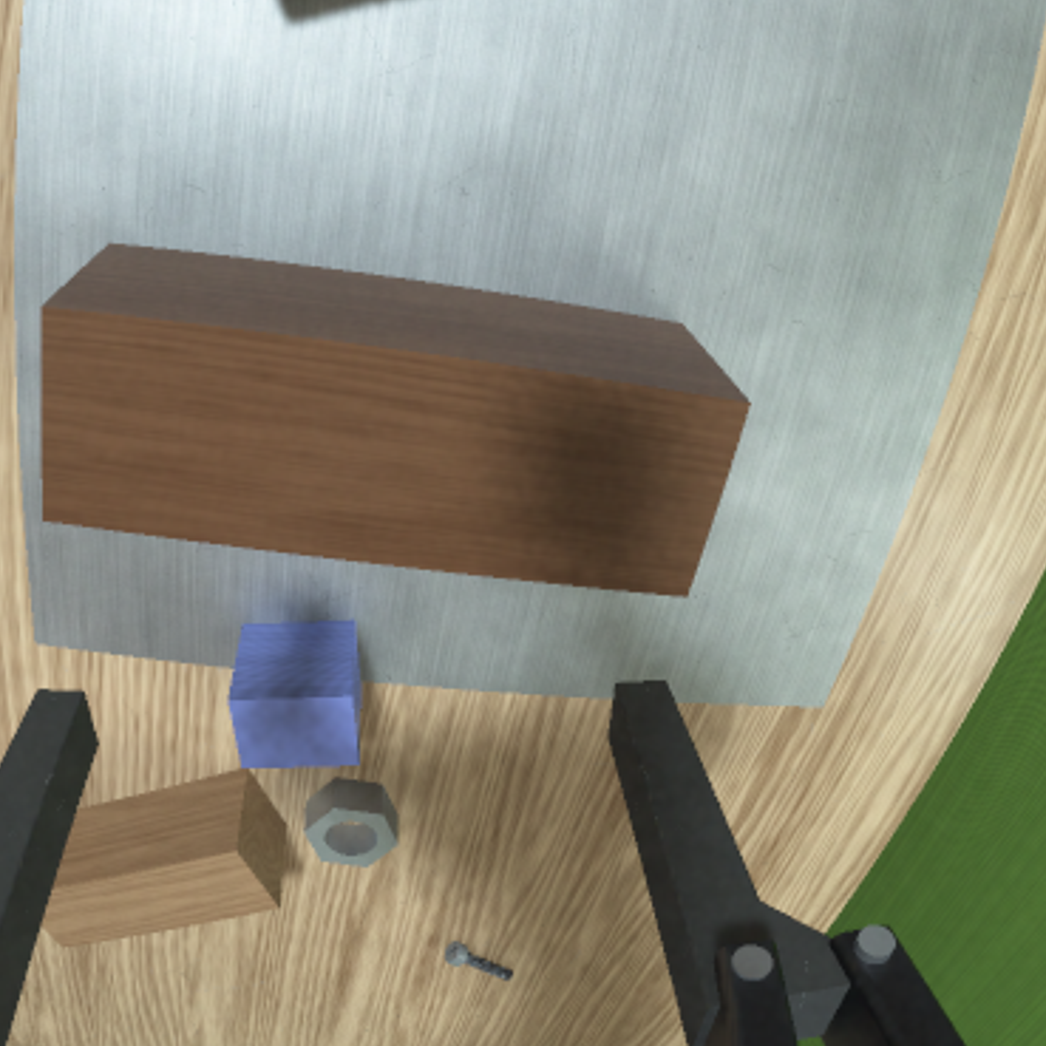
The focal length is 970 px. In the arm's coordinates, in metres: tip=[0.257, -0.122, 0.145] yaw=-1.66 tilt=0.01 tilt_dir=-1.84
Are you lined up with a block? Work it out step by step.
Block: pixel (381, 420)
Spot straight below the gripper: (360, 437)
Offset right in the picture ≈ 0.005 m
Offset up in the picture ≈ 0.003 m
Picture right, in the arm's axes = (cos(yaw), sin(yaw)) = (cos(-1.66), sin(-1.66)) = (-0.089, -0.996)
Picture up, in the arm's axes = (-sin(yaw), cos(yaw)) = (0.996, -0.089)
Move = offset right × picture right + offset up × picture up = 0.005 × (-0.089, -0.996) + 0.003 × (0.996, -0.089) = (0.003, -0.005) m
Goal = tip + move = (0.257, -0.122) + (0.003, -0.005) = (0.260, -0.127) m
Length of the move = √(0.003² + (-0.005)²) = 0.006 m
Lined up (within 0.02 m)? 0.006 < 0.02, so yes
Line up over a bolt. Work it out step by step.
Bolt: pixel (471, 959)
Spot straight below the gripper: (360, 437)
Offset right in the picture ≈ 0.037 m
Offset up in the picture ≈ -0.291 m
Picture right, in the arm's axes = (cos(yaw), sin(yaw)) = (cos(-1.66), sin(-1.66)) = (-0.089, -0.996)
Picture up, in the arm's axes = (-sin(yaw), cos(yaw)) = (0.996, -0.089)
Move = offset right × picture right + offset up × picture up = 0.037 × (-0.089, -0.996) + (-0.291) × (0.996, -0.089) = (-0.293, -0.011) m
Goal = tip + move = (0.257, -0.122) + (-0.293, -0.011) = (-0.036, -0.133) m
Length of the move = √((-0.293)² + (-0.011)²) = 0.293 m
Lined up to begin with (within 0.02 m)? 0.293 ≥ 0.02, so no
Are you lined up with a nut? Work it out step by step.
Nut: pixel (350, 837)
Spot straight below the gripper: (360, 437)
Offset right in the picture ≈ -0.014 m
Offset up in the picture ≈ -0.200 m
Picture right, in the arm's axes = (cos(yaw), sin(yaw)) = (cos(-1.66), sin(-1.66)) = (-0.089, -0.996)
Picture up, in the arm's axes = (-sin(yaw), cos(yaw)) = (0.996, -0.089)
Move = offset right × picture right + offset up × picture up = -0.014 × (-0.089, -0.996) + (-0.200) × (0.996, -0.089) = (-0.198, 0.032) m
Goal = tip + move = (0.257, -0.122) + (-0.198, 0.032) = (0.059, -0.090) m
Length of the move = √((-0.198)² + 0.032²) = 0.201 m
Lined up (within 0.02 m)? 0.201 ≥ 0.02, so no
